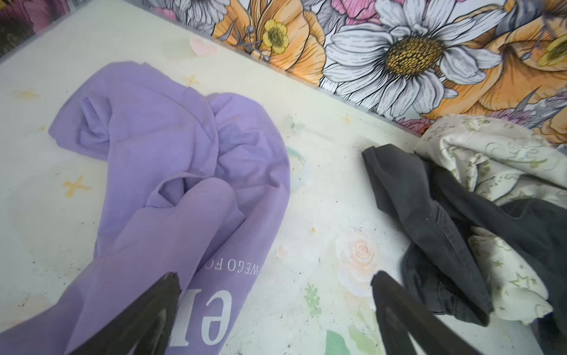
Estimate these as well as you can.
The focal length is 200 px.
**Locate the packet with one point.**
I can't answer that: there isn't a packet in the photo.

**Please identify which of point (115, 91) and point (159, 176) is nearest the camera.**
point (159, 176)

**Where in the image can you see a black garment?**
(430, 215)

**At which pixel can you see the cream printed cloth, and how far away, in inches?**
(491, 160), 13.2 inches

